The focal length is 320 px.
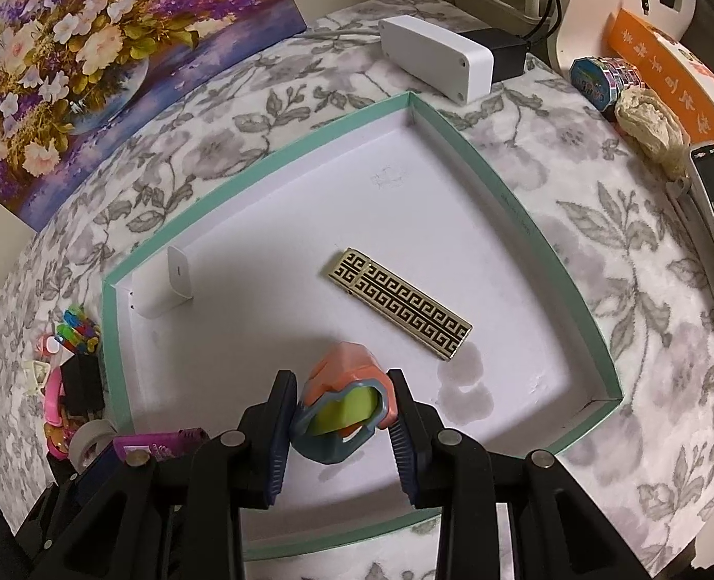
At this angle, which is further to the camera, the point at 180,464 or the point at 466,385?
the point at 466,385

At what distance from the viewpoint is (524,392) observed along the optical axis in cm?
14.5

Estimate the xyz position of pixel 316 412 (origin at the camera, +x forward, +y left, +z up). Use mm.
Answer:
(94, 12, -39)

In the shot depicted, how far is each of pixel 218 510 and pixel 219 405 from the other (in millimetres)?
145

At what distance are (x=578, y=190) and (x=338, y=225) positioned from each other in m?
0.170

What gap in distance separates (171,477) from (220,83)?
0.408 meters

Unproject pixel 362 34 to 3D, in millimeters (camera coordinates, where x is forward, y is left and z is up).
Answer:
(275, -12, 291)

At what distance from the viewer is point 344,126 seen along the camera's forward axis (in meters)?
0.198

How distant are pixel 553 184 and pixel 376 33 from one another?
0.847ft

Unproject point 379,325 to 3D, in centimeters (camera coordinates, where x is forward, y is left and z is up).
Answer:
(17.3, -1.2, -2.0)

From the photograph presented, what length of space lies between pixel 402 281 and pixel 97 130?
0.471 metres

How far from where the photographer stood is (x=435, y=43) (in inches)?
7.12

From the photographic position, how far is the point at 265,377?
178mm

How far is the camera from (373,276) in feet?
0.543

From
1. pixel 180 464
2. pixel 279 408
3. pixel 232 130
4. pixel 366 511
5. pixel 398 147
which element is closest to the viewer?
pixel 180 464

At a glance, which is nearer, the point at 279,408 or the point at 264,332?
the point at 279,408

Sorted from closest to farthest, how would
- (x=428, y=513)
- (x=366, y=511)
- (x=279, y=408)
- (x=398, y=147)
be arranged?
(x=279, y=408) → (x=428, y=513) → (x=366, y=511) → (x=398, y=147)

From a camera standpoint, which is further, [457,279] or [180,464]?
[457,279]

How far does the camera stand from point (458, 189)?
0.619 ft

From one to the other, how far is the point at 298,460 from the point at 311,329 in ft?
0.255

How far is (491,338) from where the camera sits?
15.8 cm

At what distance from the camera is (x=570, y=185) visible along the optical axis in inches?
6.85

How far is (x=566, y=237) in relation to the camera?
0.165 meters
